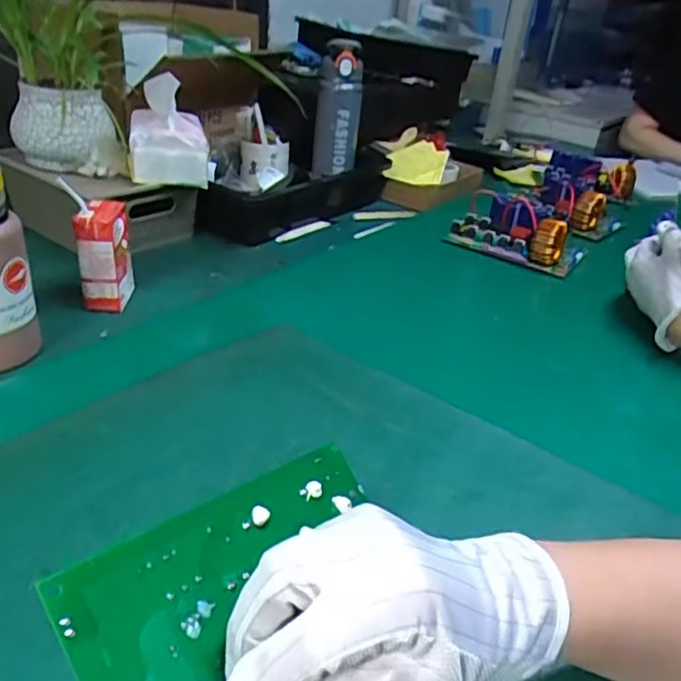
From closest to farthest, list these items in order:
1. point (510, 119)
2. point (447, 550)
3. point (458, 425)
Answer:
point (447, 550), point (458, 425), point (510, 119)

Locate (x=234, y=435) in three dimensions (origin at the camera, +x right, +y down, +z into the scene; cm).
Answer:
(-8.9, 7.9, 51.9)

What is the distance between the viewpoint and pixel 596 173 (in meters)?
1.288

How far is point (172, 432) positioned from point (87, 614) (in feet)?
0.967

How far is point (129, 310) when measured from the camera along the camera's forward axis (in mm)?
680

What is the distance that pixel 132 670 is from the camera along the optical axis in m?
0.215

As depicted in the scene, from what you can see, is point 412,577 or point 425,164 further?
point 425,164

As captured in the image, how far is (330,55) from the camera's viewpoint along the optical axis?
0.930 m

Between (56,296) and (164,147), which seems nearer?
(56,296)

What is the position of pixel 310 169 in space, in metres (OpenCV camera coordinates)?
(-0.051, -0.293, 1.062)

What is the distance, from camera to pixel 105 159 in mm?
784

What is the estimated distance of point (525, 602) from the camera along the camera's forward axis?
0.866ft

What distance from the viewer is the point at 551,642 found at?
27.0 cm

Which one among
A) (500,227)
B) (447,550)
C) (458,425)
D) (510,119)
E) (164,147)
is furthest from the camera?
(510,119)

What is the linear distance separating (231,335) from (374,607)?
0.548 meters

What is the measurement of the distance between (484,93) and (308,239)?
985 millimetres

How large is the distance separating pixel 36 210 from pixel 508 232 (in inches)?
26.27

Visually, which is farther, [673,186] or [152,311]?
[673,186]

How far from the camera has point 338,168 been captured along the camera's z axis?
1.031 meters

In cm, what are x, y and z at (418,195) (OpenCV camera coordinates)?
(13.6, -25.3, 108.3)

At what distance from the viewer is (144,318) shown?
0.684 m

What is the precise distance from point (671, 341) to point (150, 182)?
64.5 cm

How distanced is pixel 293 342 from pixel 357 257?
33.1 cm
